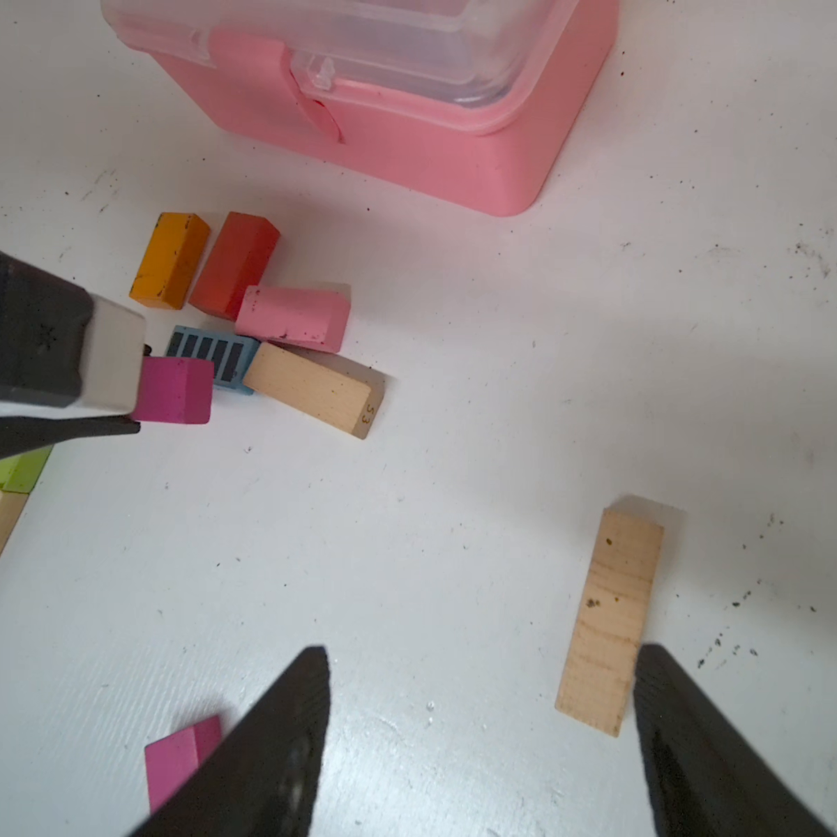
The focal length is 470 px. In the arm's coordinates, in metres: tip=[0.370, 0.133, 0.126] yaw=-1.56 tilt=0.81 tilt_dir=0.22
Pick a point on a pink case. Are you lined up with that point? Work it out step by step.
Pink case: at (412, 144)
Going straight down, the gripper lands at: (532, 626)
Error right in the image ≈ -0.049 m
Error up in the image ≈ 0.211 m
Image right, in the arm's axes = (cos(yaw), sin(yaw)) = (cos(-1.56), sin(-1.56)) = (0.011, -1.000)
Image up, in the arm's axes = (-sin(yaw), cos(yaw)) = (1.000, 0.011)
Move = error right * image right + error up * image up = -0.049 * (0.011, -1.000) + 0.211 * (1.000, 0.011) = (0.210, 0.051) m
Goal = tip + move = (0.370, 0.133) + (0.210, 0.051) = (0.580, 0.184) m
Length of the move = sqrt(0.210^2 + 0.051^2) = 0.216 m
Lined up (within 0.02 m)? 0.216 >= 0.02, so no
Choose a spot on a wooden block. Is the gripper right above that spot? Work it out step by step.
Wooden block: at (614, 616)
Going straight down, the gripper lands at: (532, 626)
Error right in the image ≈ 0.034 m
Error up in the image ≈ 0.005 m
Image right, in the arm's axes = (cos(yaw), sin(yaw)) = (cos(-1.56), sin(-1.56)) = (0.011, -1.000)
Image up, in the arm's axes = (-sin(yaw), cos(yaw)) = (1.000, 0.011)
Move = error right * image right + error up * image up = 0.034 * (0.011, -1.000) + 0.005 * (1.000, 0.011) = (0.005, -0.034) m
Goal = tip + move = (0.370, 0.133) + (0.005, -0.034) = (0.375, 0.099) m
Length of the move = sqrt(0.005^2 + (-0.034)^2) = 0.034 m
Lined up (within 0.02 m)? 0.034 >= 0.02, so no
